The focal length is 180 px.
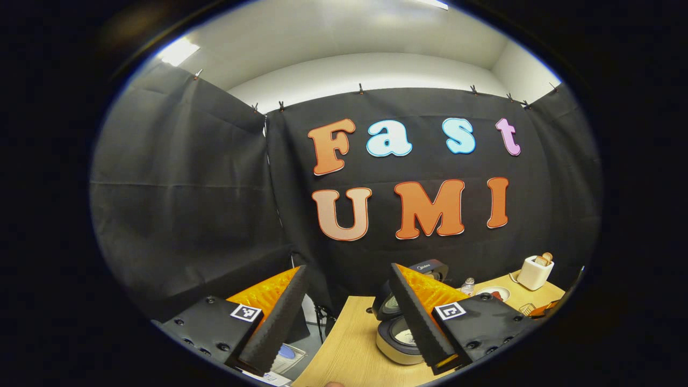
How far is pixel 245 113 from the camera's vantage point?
0.76 meters

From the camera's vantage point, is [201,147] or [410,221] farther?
[410,221]

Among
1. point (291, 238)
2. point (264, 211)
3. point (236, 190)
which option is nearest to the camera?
point (236, 190)

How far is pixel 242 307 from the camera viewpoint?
6.2cm

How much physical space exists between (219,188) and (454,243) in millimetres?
1087

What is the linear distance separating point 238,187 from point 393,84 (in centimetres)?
112.3

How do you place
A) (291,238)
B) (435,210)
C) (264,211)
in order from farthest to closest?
(291,238), (264,211), (435,210)

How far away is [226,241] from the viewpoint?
20.27 inches

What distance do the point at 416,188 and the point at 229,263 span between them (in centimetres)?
86.5

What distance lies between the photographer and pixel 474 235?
65.7 centimetres

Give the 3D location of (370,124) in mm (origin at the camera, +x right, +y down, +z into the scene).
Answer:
(136, -407, 815)

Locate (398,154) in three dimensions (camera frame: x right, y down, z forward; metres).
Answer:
(0.258, -0.213, 0.776)

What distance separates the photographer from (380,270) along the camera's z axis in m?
0.79

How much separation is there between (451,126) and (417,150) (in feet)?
0.88

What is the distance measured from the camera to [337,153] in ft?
2.79

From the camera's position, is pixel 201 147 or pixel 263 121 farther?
pixel 263 121

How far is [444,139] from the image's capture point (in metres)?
0.72

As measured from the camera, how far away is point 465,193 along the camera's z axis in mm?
680

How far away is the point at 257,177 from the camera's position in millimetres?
803

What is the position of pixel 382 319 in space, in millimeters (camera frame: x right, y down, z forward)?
(103, 379, 332)

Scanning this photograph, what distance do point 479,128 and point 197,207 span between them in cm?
136.1

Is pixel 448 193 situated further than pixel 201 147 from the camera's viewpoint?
Yes

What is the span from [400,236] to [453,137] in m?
0.63
